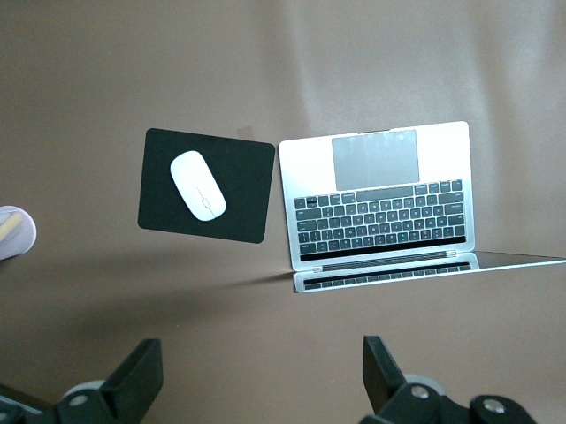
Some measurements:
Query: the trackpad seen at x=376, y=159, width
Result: Something like 8.4 centimetres.
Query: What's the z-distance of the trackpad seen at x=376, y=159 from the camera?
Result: Roughly 54.5 centimetres from the viewpoint.
